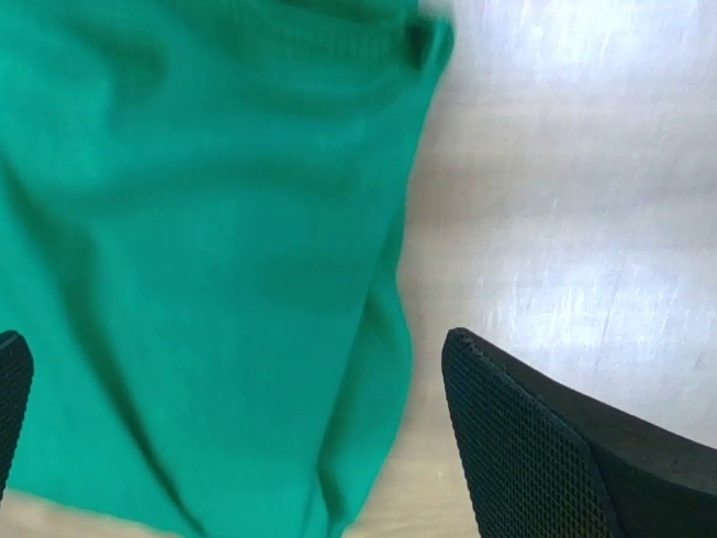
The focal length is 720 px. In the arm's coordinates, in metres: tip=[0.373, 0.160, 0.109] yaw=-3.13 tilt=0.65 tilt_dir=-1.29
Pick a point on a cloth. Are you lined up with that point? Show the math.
Cloth: at (98, 216)
Spot straight below the gripper: (302, 246)
Offset right in the image ≈ -0.072 m
Offset up in the image ≈ 0.009 m
Image right, in the arm's axes = (cos(yaw), sin(yaw)) = (cos(-3.13), sin(-3.13)) = (-1.000, -0.012)
Image up, in the arm's axes = (-sin(yaw), cos(yaw)) = (0.012, -1.000)
Move = offset right · image right + offset up · image up = -0.072 · (-1.000, -0.012) + 0.009 · (0.012, -1.000) = (0.072, -0.008) m
New position = tip + move = (0.373, 0.160) + (0.072, -0.008) = (0.445, 0.152) m
Length of the move = √(0.072² + (-0.008)²) = 0.072 m
Lined up (within 0.02 m)? 0.072 ≥ 0.02, so no
